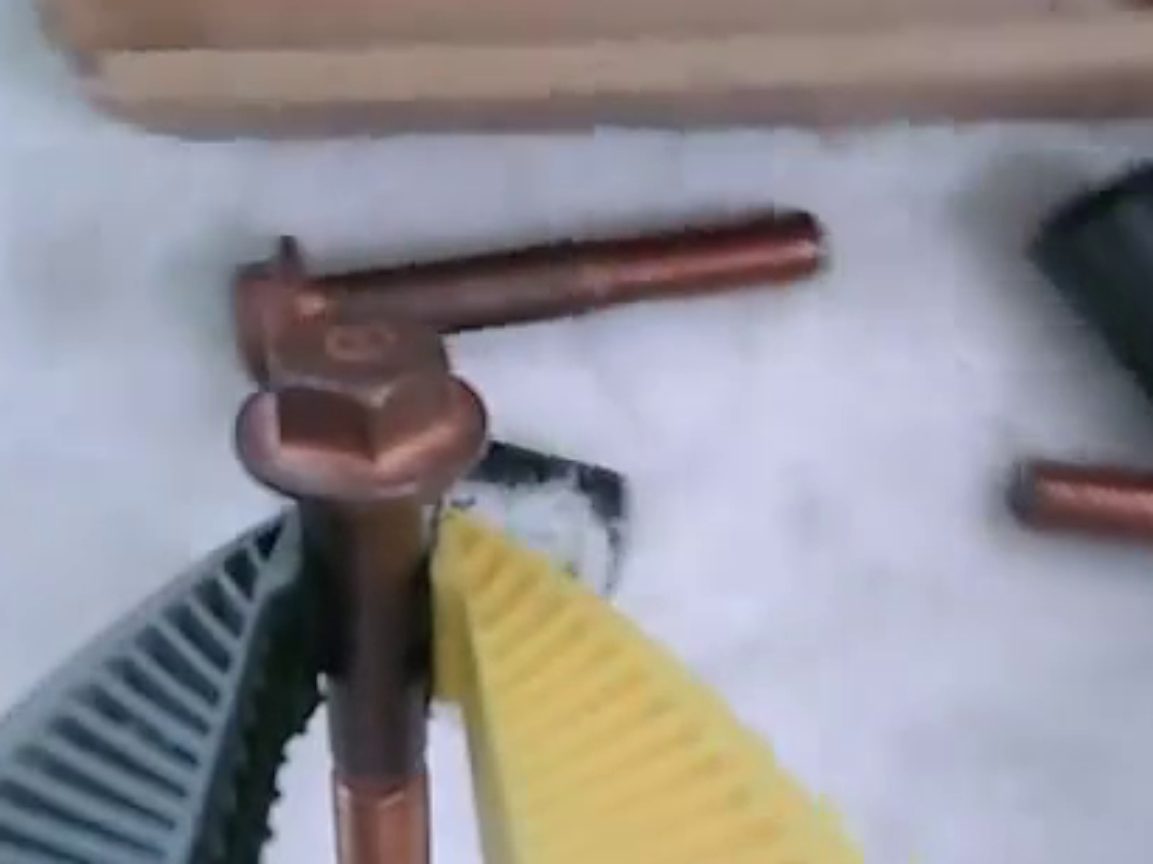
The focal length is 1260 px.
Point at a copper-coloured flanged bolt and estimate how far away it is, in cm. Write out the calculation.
Location: (556, 281)
Edges: (236, 312), (802, 213)
Span in the image = √((802 − 236)² + (312 − 213)²) = 575 px
Real span ≈ 7.6 cm
Distance from the camera = focal length × real span ÷ span in the image = 1260 × 7.6 ÷ 575 = 16.7 cm
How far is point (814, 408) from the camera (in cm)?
17.3
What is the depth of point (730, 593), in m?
0.172
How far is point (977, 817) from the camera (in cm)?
16.9
